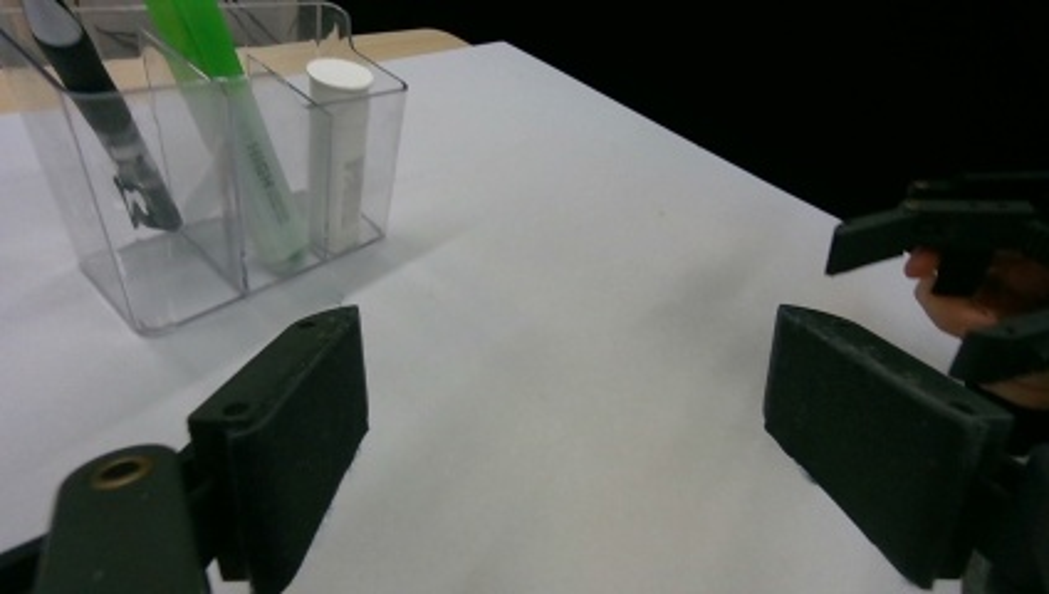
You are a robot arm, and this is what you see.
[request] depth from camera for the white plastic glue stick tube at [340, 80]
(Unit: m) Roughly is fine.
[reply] 0.22
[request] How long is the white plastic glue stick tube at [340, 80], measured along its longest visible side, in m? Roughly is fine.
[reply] 0.09
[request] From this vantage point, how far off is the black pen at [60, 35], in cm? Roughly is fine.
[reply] 13
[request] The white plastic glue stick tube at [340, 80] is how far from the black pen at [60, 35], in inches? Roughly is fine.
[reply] 4
